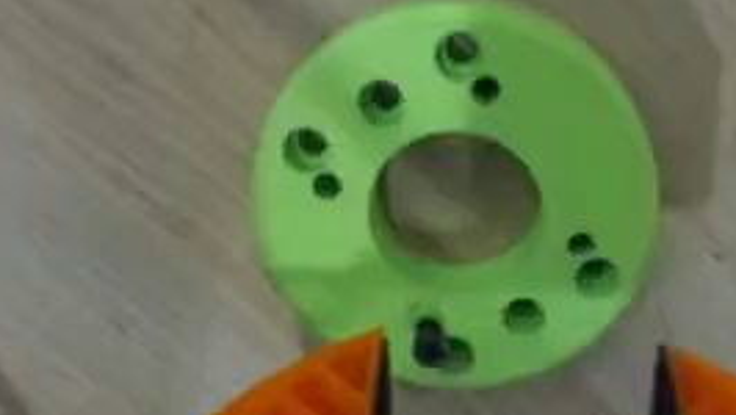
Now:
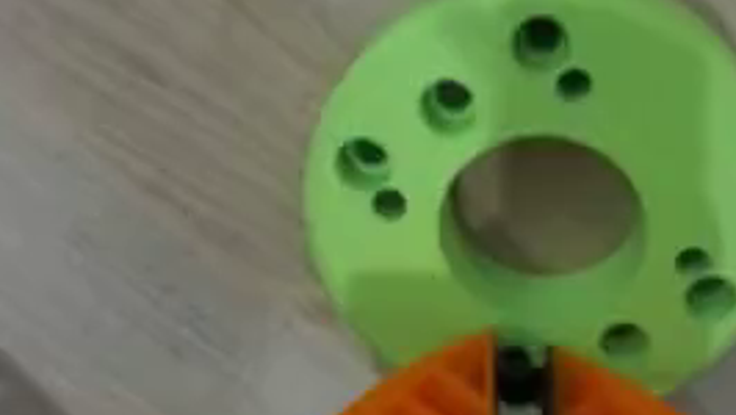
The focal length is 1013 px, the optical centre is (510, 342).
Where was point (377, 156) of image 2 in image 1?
[318, 145]
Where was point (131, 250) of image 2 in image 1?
[88, 231]
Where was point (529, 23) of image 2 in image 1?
[450, 37]
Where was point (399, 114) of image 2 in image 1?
[339, 109]
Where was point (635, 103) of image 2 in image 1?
[537, 110]
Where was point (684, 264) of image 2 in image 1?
[575, 247]
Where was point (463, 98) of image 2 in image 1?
[394, 97]
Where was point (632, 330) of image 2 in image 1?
[530, 307]
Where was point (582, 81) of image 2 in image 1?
[492, 88]
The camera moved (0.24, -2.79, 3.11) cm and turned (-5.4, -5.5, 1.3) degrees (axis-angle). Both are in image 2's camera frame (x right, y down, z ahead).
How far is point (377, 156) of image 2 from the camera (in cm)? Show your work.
Match in image 1: (318, 145)
Lens distortion: small
With the camera's turn undone = (318, 145) rotated by (5.4, 5.5, -1.3) degrees = (409, 51)
Parallax in y = 51 − 156 = -105 px
Pixels from centre = 51 − 342 = -291 px
Depth = (focal length × move down − pixels from centre × move ahead) ÷ parallax = (1013 × (-2.79) − (-291) × 3.11) ÷ (-105) = (-2826.27 − (-905.01)) ÷ (-105) = -1921.26 ÷ (-105) = 18.3 cm
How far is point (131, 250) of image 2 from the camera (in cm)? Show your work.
Match in image 1: (88, 231)
Lens distortion: small
With the camera's turn undone = (88, 231) rotated by (5.4, 5.5, -1.3) degrees = (190, 147)
Parallax in y = 147 − 250 = -103 px
Pixels from centre = 147 − 342 = -195 px
Depth = (focal length × move down − pixels from centre × move ahead) ÷ parallax = (1013 × (-2.79) − (-195) × 3.11) ÷ (-103) = (-2826.27 − (-606.45)) ÷ (-103) = -2219.82 ÷ (-103) = 21.6 cm
